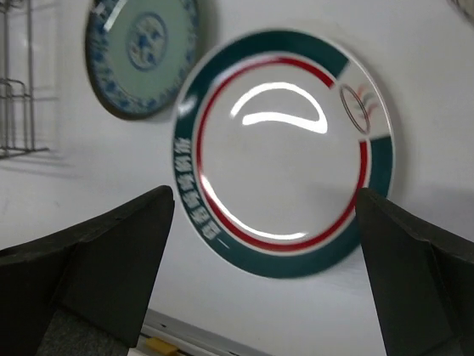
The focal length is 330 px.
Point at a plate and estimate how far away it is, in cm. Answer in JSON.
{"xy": [282, 129], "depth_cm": 24.4}
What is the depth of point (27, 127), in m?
0.42
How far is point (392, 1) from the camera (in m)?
0.21
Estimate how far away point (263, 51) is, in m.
0.24
